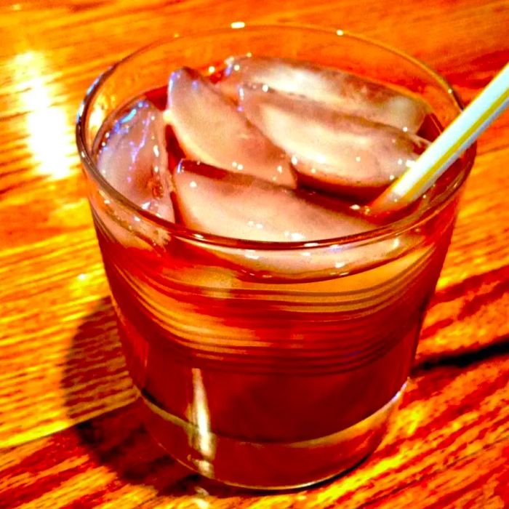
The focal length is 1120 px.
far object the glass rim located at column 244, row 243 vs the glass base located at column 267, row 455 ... glass base
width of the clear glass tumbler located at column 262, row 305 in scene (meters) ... 0.072
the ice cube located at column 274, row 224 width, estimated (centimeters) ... 2.0
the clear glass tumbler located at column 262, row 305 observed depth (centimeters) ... 22.9
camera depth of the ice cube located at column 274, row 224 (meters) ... 0.238
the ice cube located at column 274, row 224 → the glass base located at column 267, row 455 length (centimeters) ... 6.0
